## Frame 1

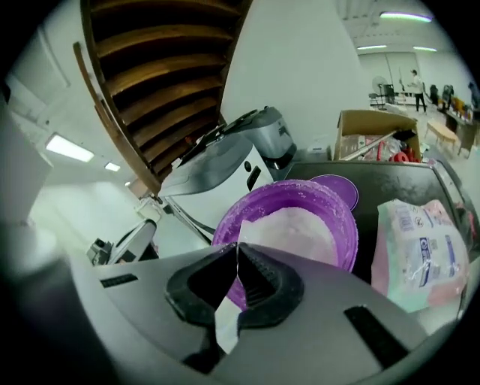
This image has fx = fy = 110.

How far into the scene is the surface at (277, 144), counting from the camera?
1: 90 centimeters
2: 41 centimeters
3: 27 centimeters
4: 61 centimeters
1
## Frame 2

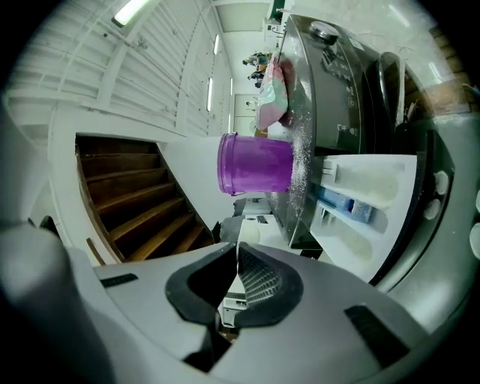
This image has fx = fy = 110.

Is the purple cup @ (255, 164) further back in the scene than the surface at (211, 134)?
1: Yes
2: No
2
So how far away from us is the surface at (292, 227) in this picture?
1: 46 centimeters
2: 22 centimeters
2
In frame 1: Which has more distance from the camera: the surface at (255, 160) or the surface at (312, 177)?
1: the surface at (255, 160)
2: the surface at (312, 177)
1
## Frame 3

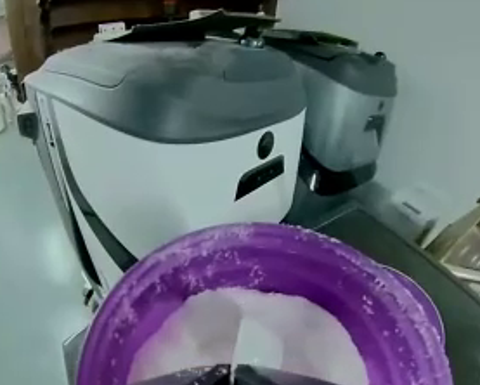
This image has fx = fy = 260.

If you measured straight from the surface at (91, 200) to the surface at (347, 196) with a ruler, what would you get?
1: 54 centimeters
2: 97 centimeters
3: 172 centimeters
2
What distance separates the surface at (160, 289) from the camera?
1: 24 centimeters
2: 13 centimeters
2
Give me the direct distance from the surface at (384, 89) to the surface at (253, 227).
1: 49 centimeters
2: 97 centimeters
2
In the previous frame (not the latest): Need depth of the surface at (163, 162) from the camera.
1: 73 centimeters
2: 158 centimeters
2
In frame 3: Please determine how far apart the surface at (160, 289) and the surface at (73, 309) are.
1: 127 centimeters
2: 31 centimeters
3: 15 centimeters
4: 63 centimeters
1
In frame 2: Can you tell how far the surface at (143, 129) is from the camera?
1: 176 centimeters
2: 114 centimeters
2
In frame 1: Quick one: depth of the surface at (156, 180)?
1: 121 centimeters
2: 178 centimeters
1
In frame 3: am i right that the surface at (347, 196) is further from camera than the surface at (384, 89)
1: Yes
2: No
1
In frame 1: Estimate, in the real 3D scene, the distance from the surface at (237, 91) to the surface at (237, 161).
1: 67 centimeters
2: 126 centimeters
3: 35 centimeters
2
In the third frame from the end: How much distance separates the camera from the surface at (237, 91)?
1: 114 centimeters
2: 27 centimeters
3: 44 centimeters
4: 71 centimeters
1
